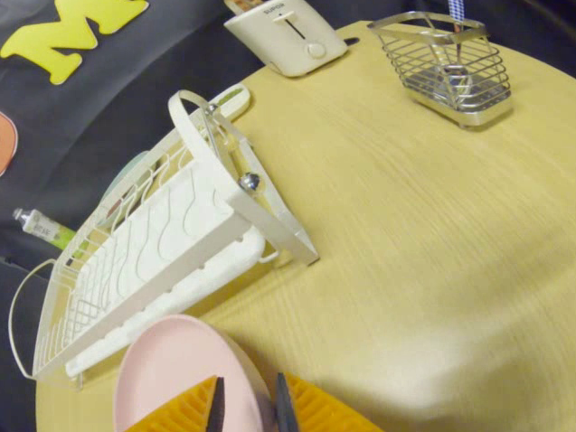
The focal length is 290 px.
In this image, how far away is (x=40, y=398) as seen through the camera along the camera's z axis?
0.36 m

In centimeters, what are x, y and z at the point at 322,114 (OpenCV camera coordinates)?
(4.5, -14.6, 34.0)

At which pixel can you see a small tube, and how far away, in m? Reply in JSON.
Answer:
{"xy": [43, 227], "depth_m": 0.472}

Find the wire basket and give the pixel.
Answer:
(448, 67)

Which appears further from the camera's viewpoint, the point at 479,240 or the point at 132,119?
the point at 132,119

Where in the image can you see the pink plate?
[170, 365]

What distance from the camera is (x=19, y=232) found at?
2.233 ft

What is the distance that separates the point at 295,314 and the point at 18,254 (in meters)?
1.11

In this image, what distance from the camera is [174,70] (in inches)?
24.63

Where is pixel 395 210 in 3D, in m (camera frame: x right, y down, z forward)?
(0.076, -0.007, 0.196)

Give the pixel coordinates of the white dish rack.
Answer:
(152, 257)

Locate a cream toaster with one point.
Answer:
(288, 33)

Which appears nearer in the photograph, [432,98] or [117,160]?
[432,98]

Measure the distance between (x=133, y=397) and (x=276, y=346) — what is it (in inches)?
5.99

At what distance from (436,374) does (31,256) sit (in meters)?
1.19

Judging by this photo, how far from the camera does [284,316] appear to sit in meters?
0.19

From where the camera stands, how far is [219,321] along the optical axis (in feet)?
0.71

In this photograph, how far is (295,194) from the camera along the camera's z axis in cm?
26.8

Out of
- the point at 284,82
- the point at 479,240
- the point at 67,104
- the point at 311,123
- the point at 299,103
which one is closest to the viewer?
the point at 479,240

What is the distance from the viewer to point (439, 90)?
20.2 centimetres

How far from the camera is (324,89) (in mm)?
389

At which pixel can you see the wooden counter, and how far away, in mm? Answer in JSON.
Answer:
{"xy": [433, 275], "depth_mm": 151}

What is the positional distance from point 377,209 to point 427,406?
0.15 meters
